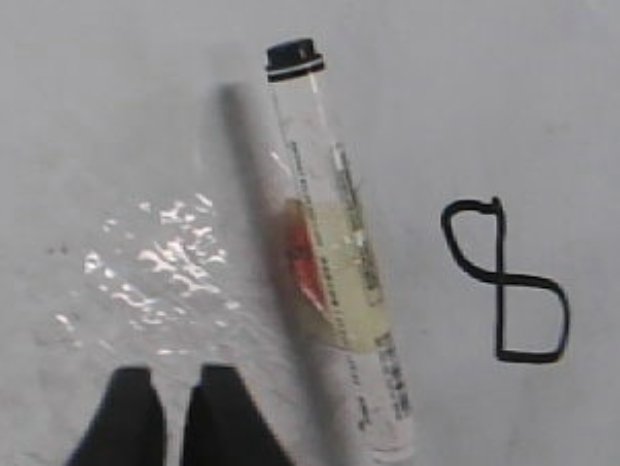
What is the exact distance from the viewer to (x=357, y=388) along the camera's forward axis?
29.4 centimetres

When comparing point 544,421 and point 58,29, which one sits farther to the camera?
point 544,421

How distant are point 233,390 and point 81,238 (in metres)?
0.144

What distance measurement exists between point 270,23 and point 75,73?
67 millimetres

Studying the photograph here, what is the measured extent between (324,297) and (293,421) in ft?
0.121

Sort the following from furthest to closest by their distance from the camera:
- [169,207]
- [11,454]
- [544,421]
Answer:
[544,421]
[169,207]
[11,454]

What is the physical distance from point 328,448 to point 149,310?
0.075 meters

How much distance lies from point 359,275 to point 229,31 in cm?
7.5

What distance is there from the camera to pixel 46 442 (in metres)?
0.238

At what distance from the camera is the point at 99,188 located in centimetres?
24.7

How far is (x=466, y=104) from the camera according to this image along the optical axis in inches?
13.66

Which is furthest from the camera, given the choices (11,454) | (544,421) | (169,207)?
(544,421)

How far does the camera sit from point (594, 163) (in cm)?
39.8

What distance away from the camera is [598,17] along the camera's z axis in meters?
0.402

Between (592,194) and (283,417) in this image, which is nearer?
(283,417)

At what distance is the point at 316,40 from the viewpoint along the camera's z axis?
0.299 metres

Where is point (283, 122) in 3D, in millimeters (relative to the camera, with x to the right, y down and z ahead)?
(-7, -29, 268)

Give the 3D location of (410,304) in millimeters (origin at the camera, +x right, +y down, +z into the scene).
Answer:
(31, 22, 327)

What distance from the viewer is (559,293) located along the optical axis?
1.252ft

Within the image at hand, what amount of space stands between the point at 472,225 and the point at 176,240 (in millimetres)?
123

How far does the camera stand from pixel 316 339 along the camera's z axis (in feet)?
0.980

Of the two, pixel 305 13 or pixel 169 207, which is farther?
pixel 305 13

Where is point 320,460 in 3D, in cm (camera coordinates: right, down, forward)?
(0.2, 6.4, 29.9)
